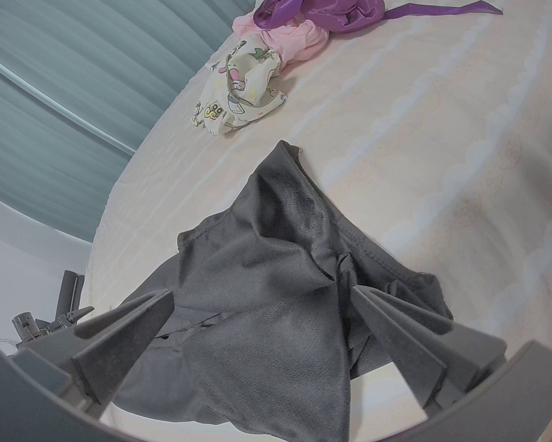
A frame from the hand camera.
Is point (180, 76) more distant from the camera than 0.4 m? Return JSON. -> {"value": true}
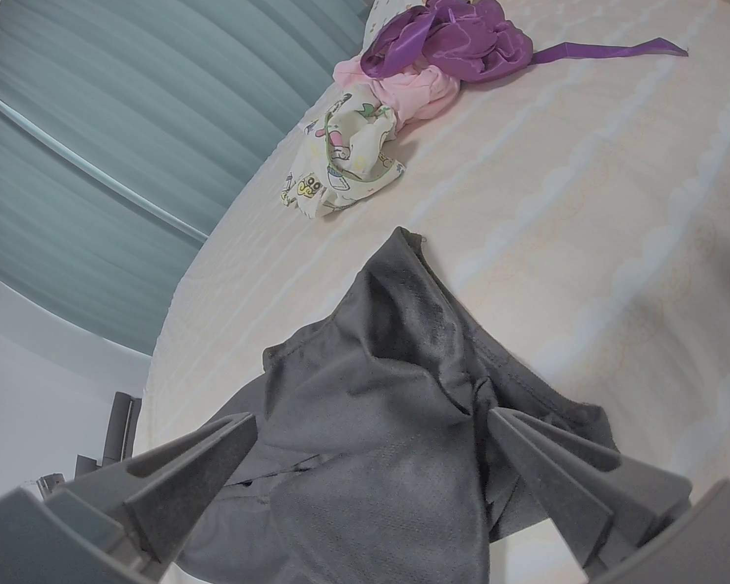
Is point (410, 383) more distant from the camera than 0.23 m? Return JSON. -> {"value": false}
